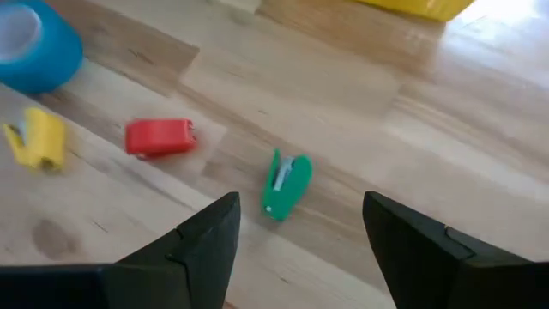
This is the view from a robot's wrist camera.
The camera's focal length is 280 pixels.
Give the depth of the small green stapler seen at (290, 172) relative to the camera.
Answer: 15.9 cm.
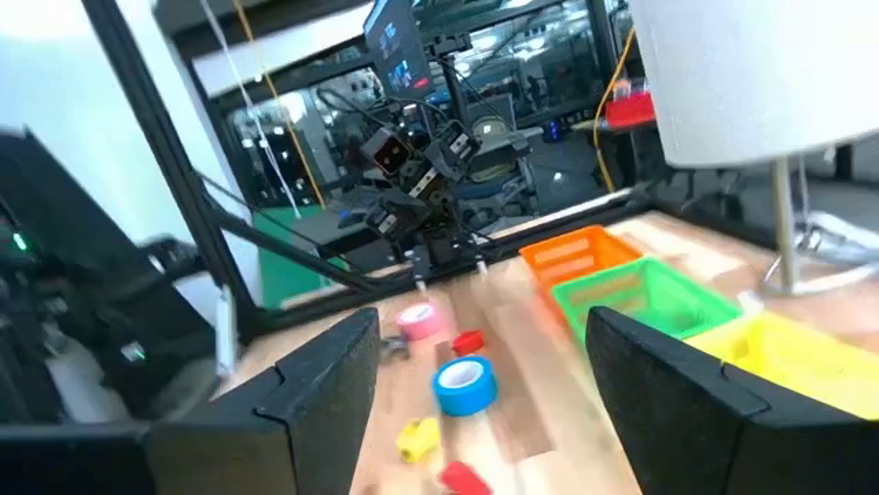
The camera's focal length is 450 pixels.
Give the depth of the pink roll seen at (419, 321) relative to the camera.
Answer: 58.2 cm.
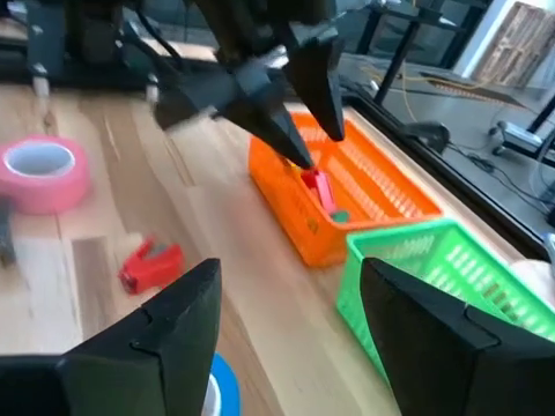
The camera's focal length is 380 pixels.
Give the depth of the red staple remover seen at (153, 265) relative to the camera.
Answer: 22.5 cm.
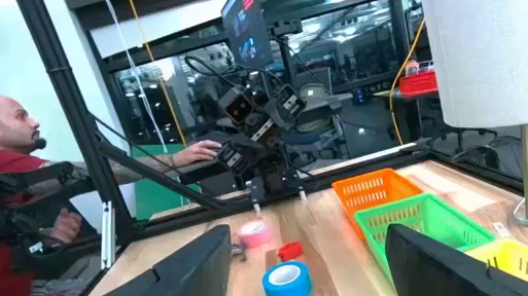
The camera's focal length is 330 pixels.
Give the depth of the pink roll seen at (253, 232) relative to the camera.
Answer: 58.1 cm.
